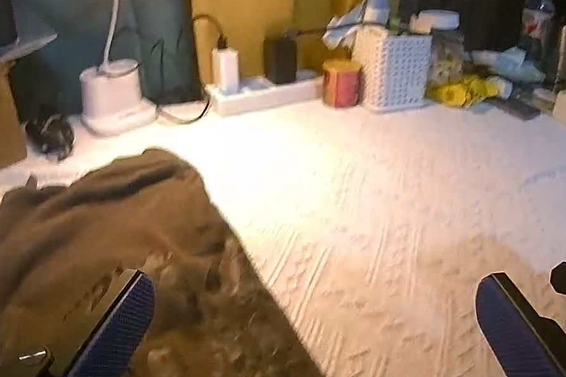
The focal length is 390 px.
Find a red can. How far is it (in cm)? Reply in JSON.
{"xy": [341, 83], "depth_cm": 55.6}
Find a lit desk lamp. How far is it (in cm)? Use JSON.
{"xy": [117, 64], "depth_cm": 49.6}
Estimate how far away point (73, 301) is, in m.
0.221
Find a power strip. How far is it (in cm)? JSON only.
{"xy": [262, 93], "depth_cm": 55.1}
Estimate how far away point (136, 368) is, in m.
0.183
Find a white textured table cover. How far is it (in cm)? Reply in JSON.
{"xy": [414, 222], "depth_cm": 35.2}
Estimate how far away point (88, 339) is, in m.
0.072
